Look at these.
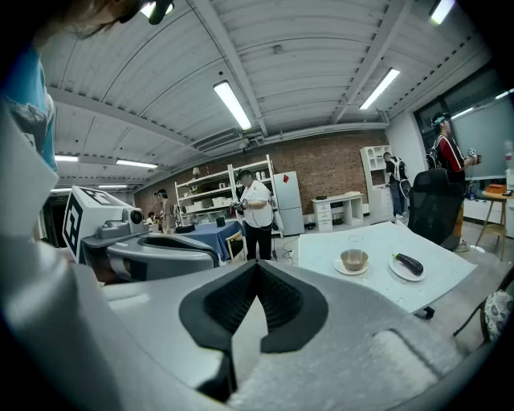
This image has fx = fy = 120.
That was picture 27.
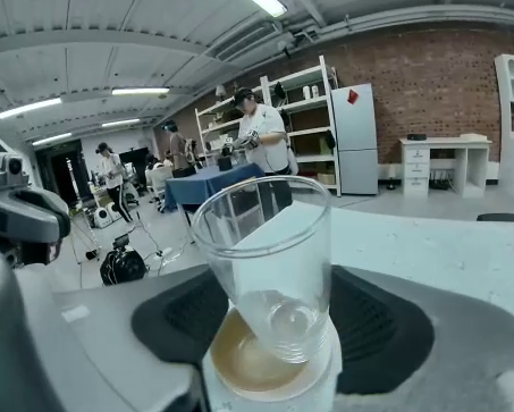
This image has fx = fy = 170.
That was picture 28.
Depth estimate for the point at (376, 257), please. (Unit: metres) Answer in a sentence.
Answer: The distance from the camera to the point at (376, 257) is 0.28 metres.
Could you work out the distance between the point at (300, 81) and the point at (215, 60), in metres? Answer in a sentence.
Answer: The distance of the point at (300, 81) from the point at (215, 60) is about 1.67 metres.
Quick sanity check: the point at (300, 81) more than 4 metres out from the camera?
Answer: no
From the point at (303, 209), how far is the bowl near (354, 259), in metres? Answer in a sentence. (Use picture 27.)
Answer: The distance from the point at (303, 209) to the bowl near (354, 259) is 2.95 metres.
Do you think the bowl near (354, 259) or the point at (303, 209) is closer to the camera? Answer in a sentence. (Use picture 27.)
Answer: Between the bowl near (354, 259) and the point at (303, 209), the lens is nearest to the bowl near (354, 259).
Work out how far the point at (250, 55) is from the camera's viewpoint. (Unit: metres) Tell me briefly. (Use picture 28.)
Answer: The point at (250, 55) sits 2.37 metres from the camera.
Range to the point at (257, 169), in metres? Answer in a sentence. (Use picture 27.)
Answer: The point at (257, 169) has a depth from the camera of 3.29 metres.
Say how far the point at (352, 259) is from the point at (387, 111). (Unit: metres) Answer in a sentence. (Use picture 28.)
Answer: A string stretched from the point at (352, 259) to the point at (387, 111) would measure 2.76 metres.
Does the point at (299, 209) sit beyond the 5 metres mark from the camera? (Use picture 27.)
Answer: no
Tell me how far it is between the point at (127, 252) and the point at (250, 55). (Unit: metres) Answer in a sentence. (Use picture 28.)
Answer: The vector from the point at (127, 252) to the point at (250, 55) has a length of 3.38 metres.
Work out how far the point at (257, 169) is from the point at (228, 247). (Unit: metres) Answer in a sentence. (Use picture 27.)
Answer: The 3D distance between the point at (257, 169) and the point at (228, 247) comes to 2.42 metres.
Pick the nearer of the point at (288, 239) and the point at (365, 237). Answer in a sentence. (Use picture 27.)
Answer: Of the point at (288, 239) and the point at (365, 237), nearest the camera position is the point at (365, 237).
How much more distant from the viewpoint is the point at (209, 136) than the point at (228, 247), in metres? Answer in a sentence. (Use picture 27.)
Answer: The offset in depth of the point at (209, 136) relative to the point at (228, 247) is 1.12 metres.
